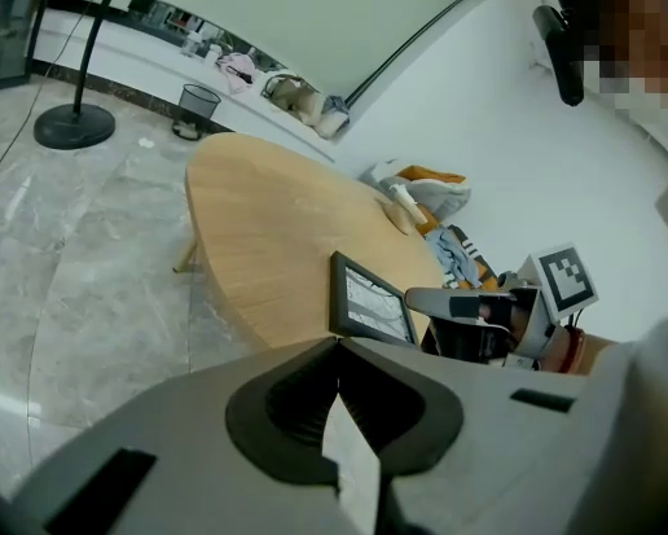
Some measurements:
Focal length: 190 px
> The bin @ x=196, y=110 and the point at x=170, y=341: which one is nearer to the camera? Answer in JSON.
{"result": "point at x=170, y=341"}
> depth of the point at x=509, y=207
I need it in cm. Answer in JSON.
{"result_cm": 123.1}
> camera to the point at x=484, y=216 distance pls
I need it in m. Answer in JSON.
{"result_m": 1.377}
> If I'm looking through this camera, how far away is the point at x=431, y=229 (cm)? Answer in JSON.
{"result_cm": 131.3}
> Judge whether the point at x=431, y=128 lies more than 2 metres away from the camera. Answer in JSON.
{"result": false}
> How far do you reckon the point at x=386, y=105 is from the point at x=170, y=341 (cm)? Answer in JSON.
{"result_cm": 170.5}
